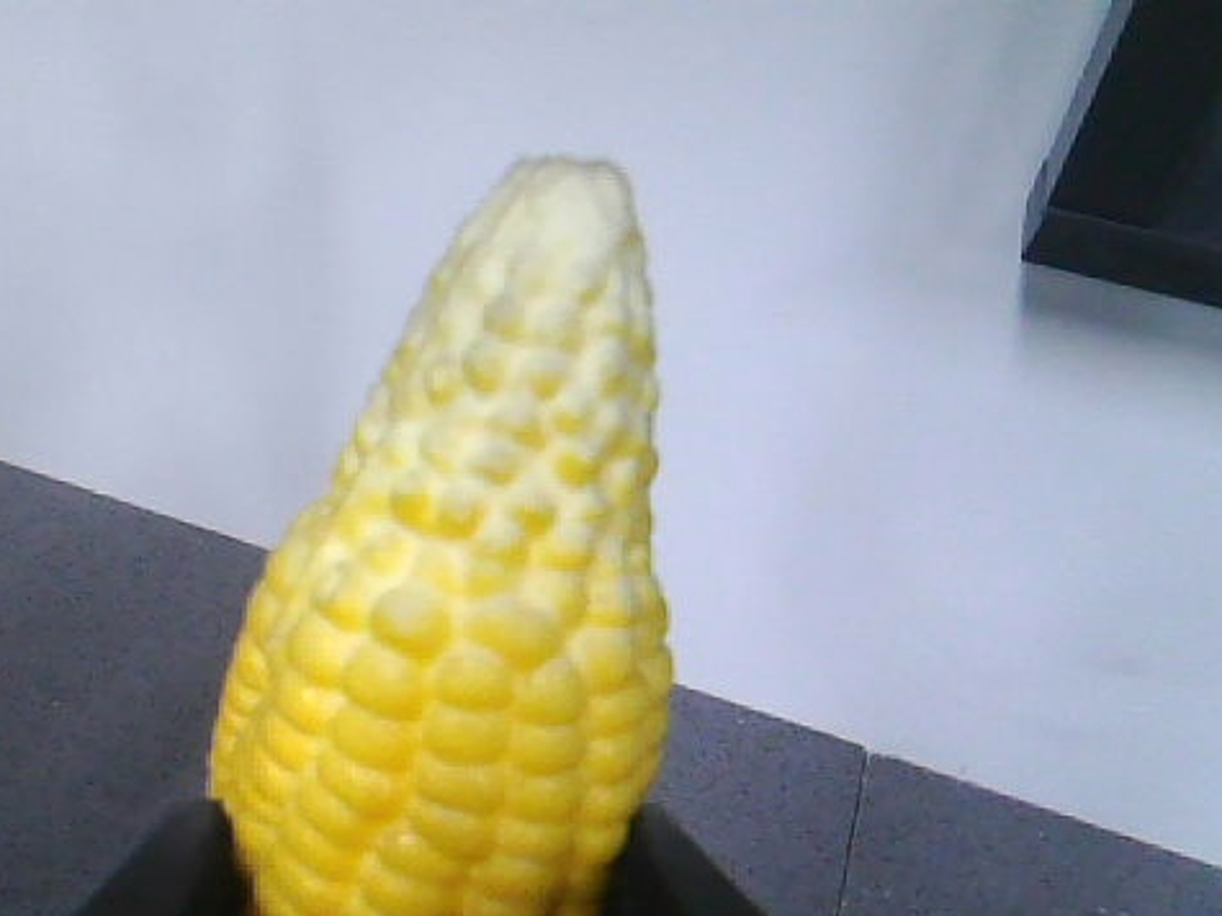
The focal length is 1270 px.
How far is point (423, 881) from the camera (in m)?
0.098
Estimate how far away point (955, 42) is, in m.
0.464
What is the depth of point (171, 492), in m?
0.755
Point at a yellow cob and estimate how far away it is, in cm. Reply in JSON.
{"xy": [441, 732], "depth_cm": 9.6}
